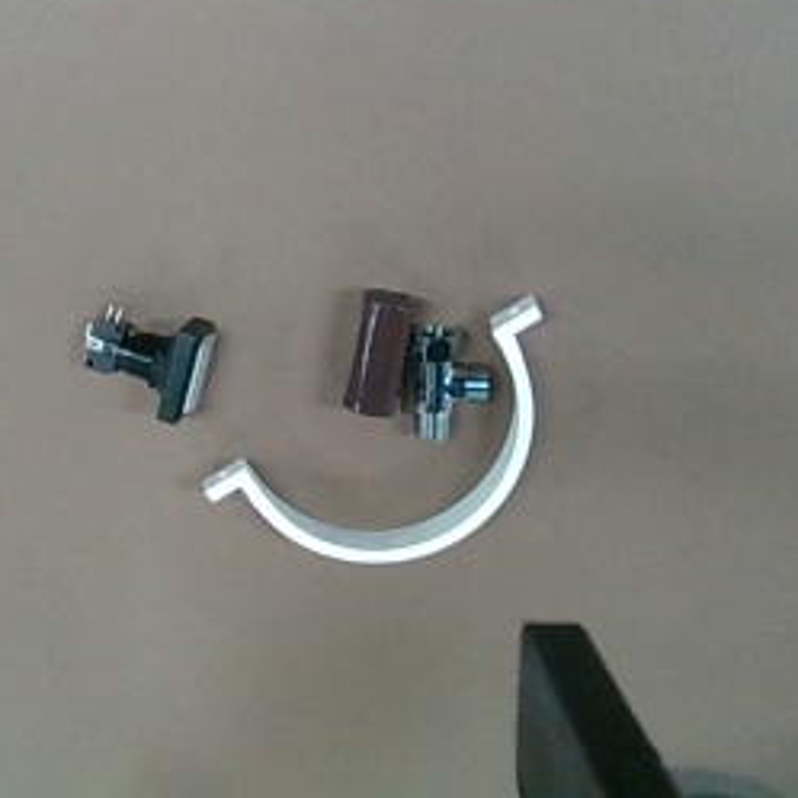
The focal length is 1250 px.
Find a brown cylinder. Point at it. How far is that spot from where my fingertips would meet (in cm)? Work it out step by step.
Where the fingertips would meet: at (153, 691), depth ~ 16.4 cm
Brown cylinder: at (389, 318), depth ~ 62.8 cm
Ahead = object depth - fingertip depth = 62.8 - 16.4 = 46.4 cm
Right of the fingertips ~ 9.0 cm
Down from the fingertips ~ -1.3 cm
Distance = sqrt(ahead**2 + right**2 + down**2) = sqrt(46.4**2 + 9.0**2 + (-1.3)**2) = 47.3 cm
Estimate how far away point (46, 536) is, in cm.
68.9
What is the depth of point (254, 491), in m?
0.65
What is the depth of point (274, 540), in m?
0.68
